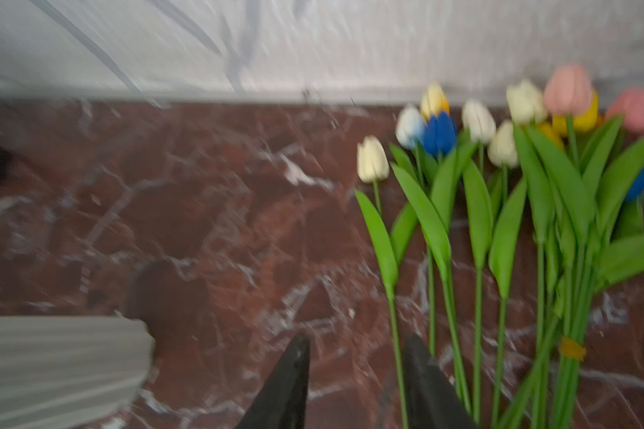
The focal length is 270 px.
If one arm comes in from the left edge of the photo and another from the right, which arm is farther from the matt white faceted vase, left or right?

Right.

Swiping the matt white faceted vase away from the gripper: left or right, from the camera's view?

Left.

